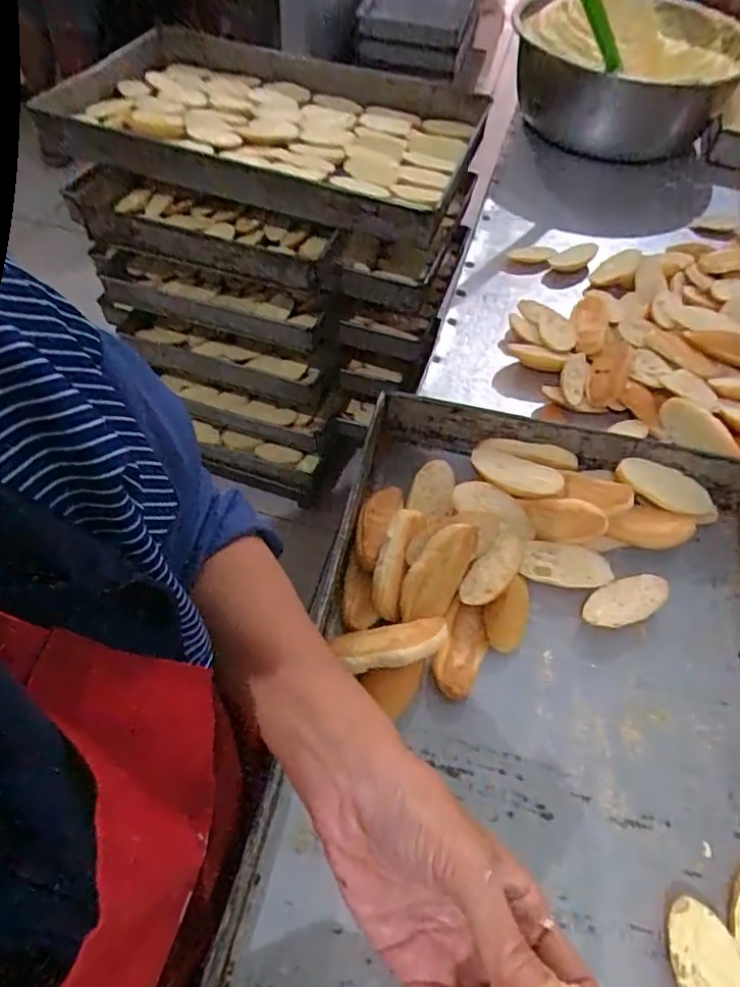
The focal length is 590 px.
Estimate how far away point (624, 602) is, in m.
0.502
